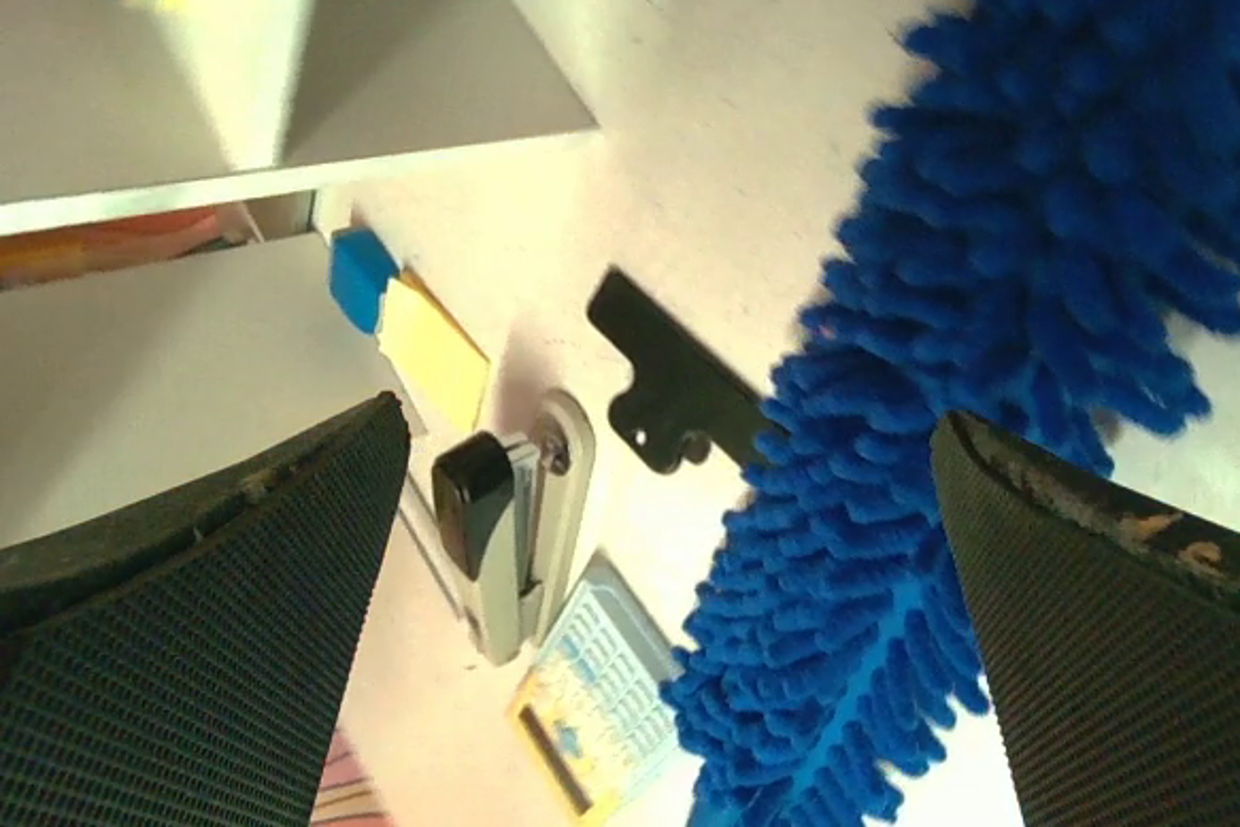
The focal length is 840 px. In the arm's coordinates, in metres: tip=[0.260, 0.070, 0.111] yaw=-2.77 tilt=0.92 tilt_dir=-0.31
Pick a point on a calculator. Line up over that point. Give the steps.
Calculator: at (588, 711)
Where the gripper would land: (859, 343)
Gap right in the image ~ -0.146 m
Gap up in the image ~ -0.233 m
Image right, in the arm's axes = (cos(yaw), sin(yaw)) = (cos(-2.77), sin(-2.77)) = (-0.932, -0.363)
Image up, in the arm's axes = (-sin(yaw), cos(yaw)) = (0.363, -0.932)
Move = gap right * image right + gap up * image up = -0.146 * (-0.932, -0.363) + (-0.233) * (0.363, -0.932) = (0.051, 0.270) m
New position = tip + move = (0.260, 0.070) + (0.051, 0.270) = (0.311, 0.340) m
Length of the move = sqrt(0.051**2 + 0.270**2) = 0.275 m
Lined up before the move (within 0.02 m)? 0.275 >= 0.02, so no
